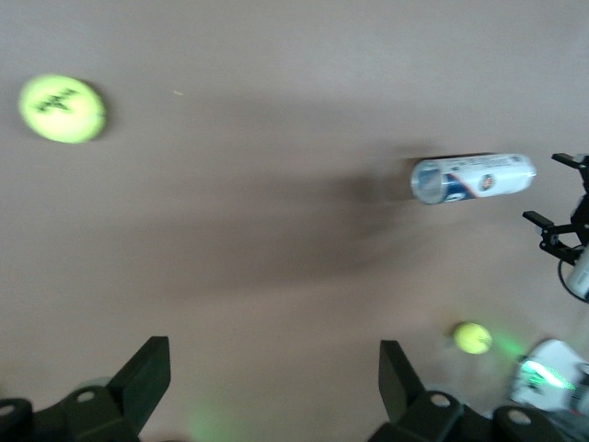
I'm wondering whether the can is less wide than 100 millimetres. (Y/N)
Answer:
Y.
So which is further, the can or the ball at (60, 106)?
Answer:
The can.
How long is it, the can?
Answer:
Approximately 216 millimetres.
